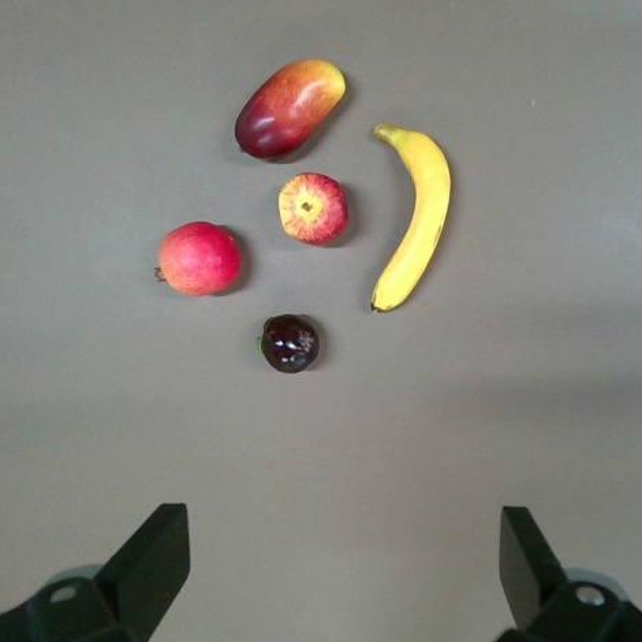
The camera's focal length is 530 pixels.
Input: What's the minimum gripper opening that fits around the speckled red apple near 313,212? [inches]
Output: about 2.5 in
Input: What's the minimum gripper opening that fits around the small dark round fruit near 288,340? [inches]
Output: about 2.4 in
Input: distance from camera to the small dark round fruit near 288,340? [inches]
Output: about 21.0 in
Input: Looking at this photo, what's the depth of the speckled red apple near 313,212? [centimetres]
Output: about 50.2 cm
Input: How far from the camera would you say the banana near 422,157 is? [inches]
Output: about 20.5 in
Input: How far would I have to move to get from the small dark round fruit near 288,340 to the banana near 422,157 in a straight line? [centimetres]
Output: about 22.5 cm
